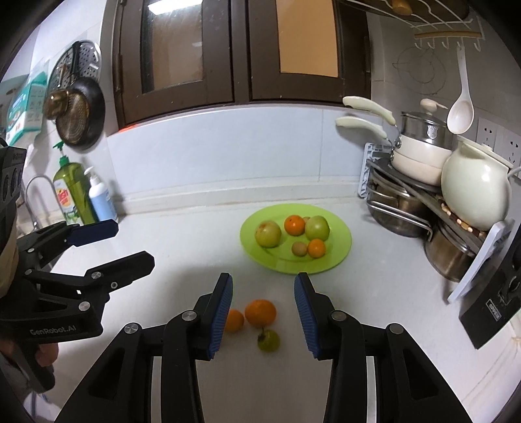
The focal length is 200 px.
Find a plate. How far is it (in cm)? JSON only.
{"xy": [279, 259], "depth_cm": 34.1}
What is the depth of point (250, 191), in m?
0.51
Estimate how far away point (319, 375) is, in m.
0.18
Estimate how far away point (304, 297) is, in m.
0.10
